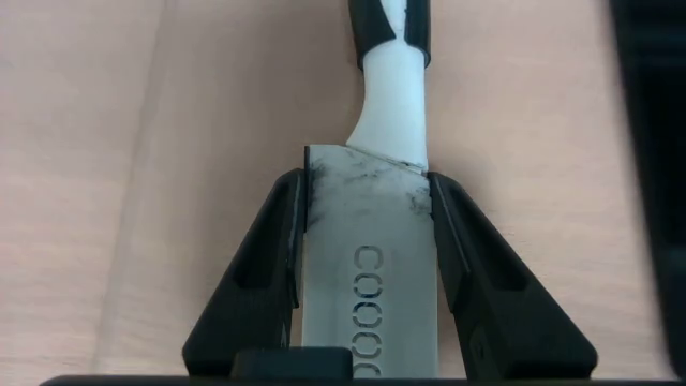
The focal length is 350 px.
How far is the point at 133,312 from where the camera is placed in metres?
0.15

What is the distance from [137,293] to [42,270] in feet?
0.15

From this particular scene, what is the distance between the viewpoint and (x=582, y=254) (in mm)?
159

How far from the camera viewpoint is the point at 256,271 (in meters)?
0.09

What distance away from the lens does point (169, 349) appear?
0.487 ft

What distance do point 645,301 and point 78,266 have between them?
0.846 feet

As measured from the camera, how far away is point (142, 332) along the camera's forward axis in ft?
0.49

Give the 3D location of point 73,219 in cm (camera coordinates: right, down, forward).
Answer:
(-12.6, 1.3, 16.4)

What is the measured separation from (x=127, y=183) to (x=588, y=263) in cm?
22.1

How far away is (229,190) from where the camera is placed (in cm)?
17.0

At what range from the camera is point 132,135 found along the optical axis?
0.582ft

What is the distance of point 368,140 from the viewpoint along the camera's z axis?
124 mm

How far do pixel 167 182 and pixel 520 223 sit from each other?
6.53 inches

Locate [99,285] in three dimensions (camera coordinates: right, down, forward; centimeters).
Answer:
(-10.8, 4.2, 15.5)

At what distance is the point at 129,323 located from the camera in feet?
0.49

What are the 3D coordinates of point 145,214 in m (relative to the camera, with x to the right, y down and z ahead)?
(-0.093, 0.011, 0.166)

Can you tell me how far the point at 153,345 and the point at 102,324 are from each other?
0.081ft

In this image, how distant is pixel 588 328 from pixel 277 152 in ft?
0.54
